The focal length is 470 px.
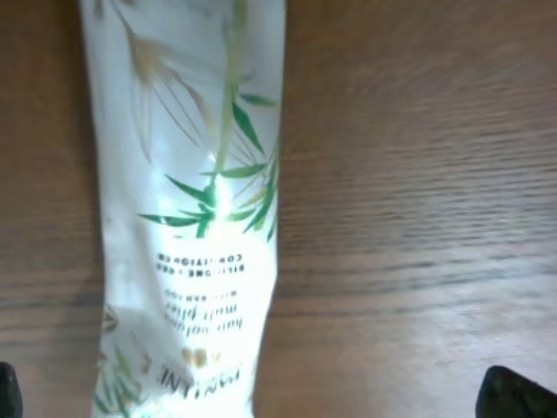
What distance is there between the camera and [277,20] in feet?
0.45

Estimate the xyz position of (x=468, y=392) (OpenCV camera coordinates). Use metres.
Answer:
(0.084, 0.081, 0.208)

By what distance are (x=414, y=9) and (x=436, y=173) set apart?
0.05 meters

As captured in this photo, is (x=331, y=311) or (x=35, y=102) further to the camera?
(x=331, y=311)

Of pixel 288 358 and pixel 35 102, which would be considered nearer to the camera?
pixel 35 102

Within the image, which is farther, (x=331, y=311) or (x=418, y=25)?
(x=331, y=311)

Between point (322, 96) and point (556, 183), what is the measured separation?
89mm

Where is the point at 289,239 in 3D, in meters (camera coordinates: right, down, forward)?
(0.004, 0.012, 0.174)

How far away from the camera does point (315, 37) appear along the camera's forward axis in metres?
0.15

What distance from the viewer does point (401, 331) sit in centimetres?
19.3

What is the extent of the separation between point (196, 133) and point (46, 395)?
0.524ft

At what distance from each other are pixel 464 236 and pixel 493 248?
13 millimetres

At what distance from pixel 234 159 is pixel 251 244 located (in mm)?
26

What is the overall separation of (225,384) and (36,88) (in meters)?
0.12

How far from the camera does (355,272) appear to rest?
0.18 metres

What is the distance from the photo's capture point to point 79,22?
5.54 inches

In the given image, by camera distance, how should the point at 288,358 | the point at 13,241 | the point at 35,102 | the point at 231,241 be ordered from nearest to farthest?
the point at 231,241 → the point at 35,102 → the point at 13,241 → the point at 288,358

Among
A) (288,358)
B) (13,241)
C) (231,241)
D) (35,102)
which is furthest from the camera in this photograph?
(288,358)

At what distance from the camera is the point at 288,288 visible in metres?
0.18

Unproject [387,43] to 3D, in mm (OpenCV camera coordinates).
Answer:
(33, -51, 148)

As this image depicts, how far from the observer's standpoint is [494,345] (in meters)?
0.20

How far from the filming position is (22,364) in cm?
19.5

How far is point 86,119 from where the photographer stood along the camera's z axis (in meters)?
0.15
